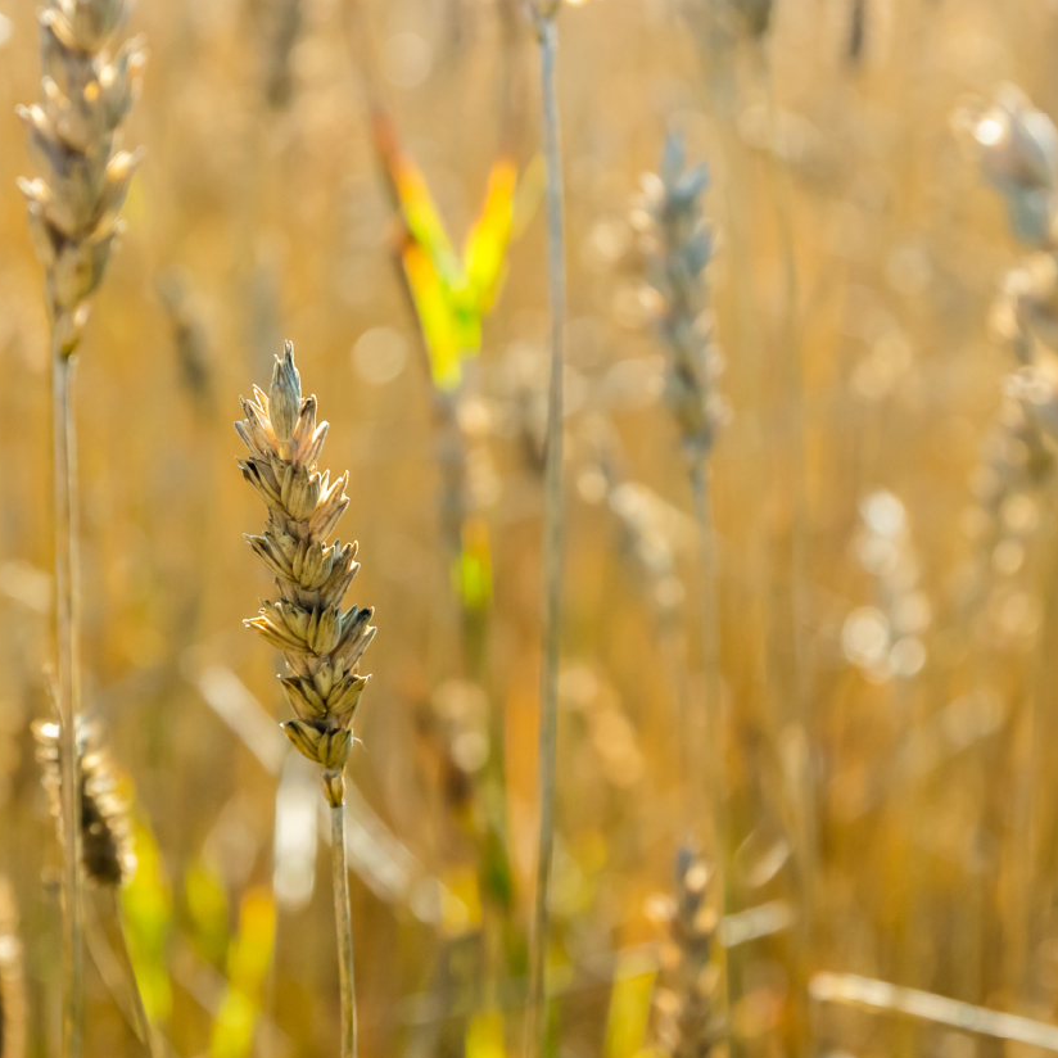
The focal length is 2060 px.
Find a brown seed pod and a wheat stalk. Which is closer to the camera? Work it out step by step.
Brown seed pod: pixel (93, 801), depth ≈ 36.8 cm
Wheat stalk: pixel (697, 433), depth ≈ 43.9 cm
Comparison: 36.8 < 43.9
Closer to the camera: brown seed pod
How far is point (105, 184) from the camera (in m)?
0.331
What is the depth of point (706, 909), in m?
0.433
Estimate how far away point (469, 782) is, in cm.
55.1
